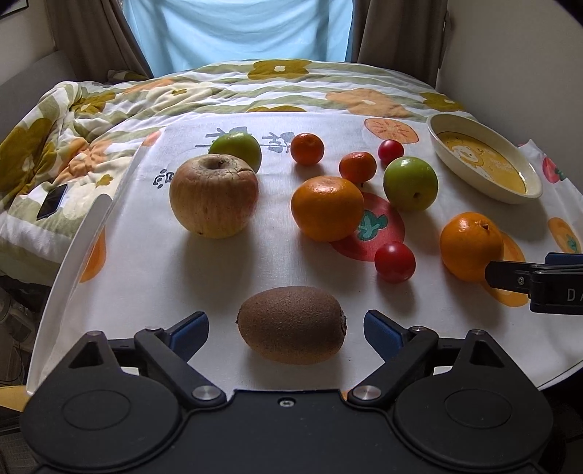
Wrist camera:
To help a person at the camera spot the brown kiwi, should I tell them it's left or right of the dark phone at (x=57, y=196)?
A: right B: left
A
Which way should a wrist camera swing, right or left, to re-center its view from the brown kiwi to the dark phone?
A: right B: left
B
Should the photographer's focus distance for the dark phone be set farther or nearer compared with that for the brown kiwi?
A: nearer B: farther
B
